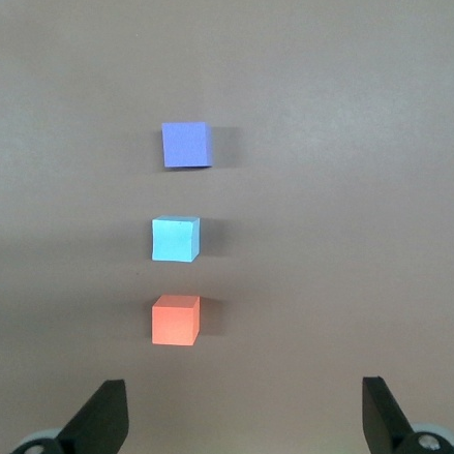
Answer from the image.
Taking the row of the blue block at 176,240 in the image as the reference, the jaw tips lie below it.
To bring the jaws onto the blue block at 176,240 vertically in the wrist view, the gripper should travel 1.0 centimeters up.
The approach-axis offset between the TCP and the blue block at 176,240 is 41.7 centimeters.
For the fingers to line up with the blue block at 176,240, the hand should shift 12.2 centimeters to the left.
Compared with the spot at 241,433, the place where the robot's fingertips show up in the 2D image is higher.
